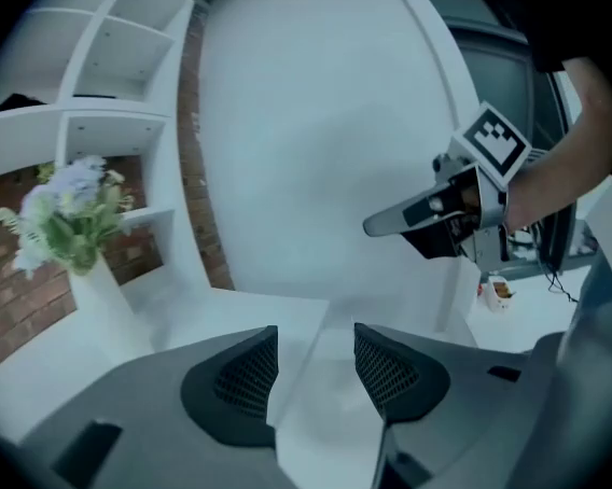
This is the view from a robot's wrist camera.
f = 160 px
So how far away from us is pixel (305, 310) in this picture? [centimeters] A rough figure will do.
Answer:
That's 28 cm.
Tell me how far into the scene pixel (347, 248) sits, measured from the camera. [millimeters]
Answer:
Around 575 mm.
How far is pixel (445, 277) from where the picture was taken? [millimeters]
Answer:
476 mm or so.
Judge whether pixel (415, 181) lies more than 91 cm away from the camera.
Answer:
no
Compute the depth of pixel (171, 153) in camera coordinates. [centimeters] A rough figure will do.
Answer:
About 32 cm from the camera.
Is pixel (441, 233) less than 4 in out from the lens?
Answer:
no
